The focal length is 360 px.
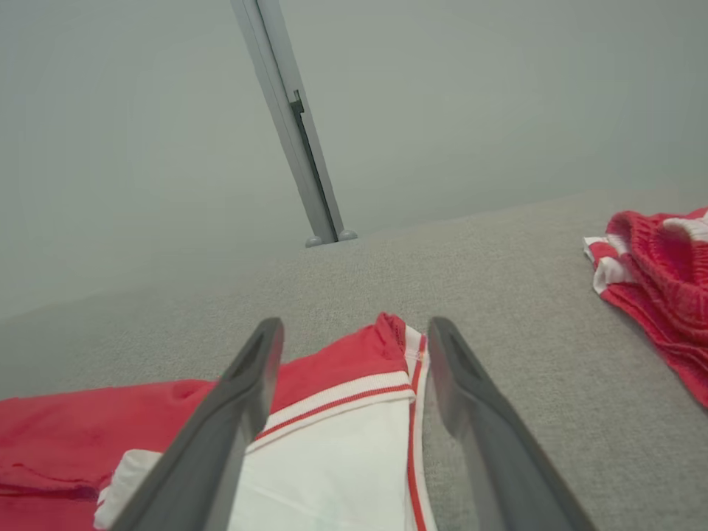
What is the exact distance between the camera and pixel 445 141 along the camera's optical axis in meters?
0.67

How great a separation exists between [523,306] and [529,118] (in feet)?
1.69

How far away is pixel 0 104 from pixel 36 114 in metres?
0.07

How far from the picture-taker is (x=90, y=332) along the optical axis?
367 mm

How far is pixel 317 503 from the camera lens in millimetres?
147

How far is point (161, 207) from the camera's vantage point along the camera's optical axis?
0.77 m

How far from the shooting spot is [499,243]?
331 millimetres

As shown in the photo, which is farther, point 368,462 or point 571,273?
point 571,273

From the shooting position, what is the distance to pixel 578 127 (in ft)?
2.10

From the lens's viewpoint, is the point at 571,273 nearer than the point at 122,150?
Yes

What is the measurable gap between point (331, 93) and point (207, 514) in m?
0.67

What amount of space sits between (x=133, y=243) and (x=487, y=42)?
0.80 m

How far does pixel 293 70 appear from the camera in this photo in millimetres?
629

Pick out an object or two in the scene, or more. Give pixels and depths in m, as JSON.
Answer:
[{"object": "garment", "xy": [334, 450], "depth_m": 0.167}]

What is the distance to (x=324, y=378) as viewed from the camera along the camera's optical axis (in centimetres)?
19.8

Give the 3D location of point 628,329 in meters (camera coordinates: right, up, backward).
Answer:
(0.157, -0.037, -0.208)

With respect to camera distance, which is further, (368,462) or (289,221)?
(289,221)

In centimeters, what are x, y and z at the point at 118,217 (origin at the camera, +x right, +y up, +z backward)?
(-51.9, 10.4, -79.2)
